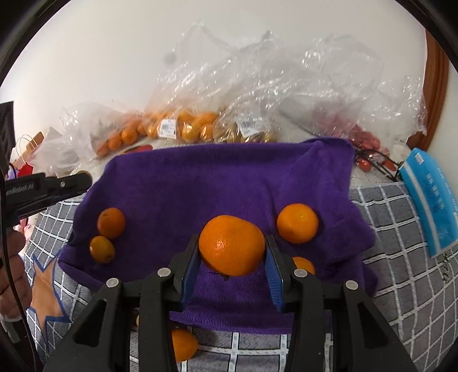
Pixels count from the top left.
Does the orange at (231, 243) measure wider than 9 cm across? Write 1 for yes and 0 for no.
0
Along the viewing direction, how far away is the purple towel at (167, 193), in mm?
The depth is 229 mm.
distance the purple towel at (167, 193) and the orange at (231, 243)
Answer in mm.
Straight line: 162 mm.
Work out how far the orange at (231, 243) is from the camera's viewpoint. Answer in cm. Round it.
9 cm from the camera.
